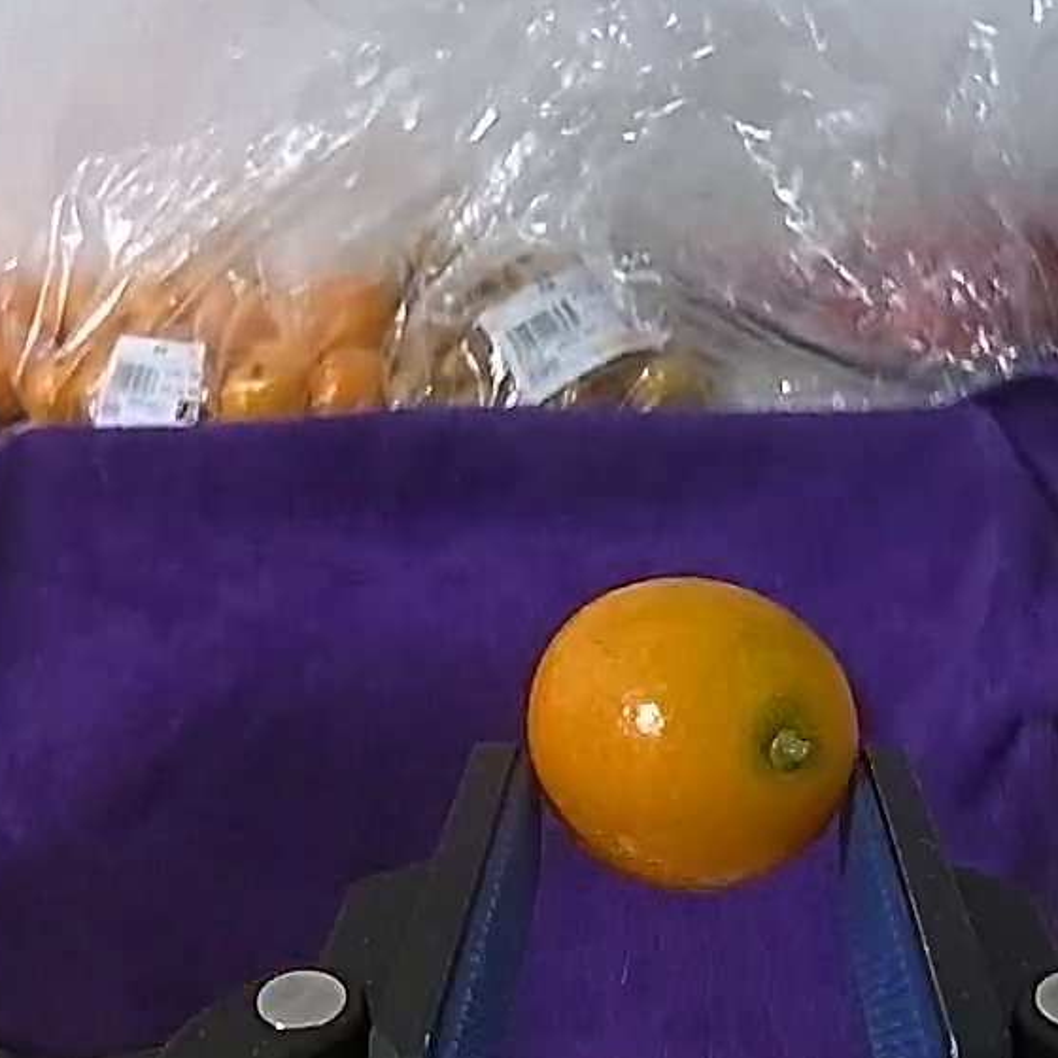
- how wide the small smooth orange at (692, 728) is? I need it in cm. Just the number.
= 3
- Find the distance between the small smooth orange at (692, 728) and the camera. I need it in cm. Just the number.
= 11
